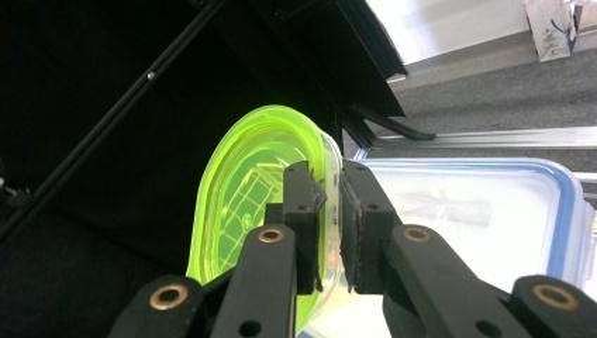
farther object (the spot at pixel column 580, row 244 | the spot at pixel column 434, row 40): The spot at pixel column 434, row 40.
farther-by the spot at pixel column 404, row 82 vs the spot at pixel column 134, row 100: 0.8 m.
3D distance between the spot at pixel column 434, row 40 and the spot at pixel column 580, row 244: 1.8 m.
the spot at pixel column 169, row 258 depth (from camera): 1.2 m.
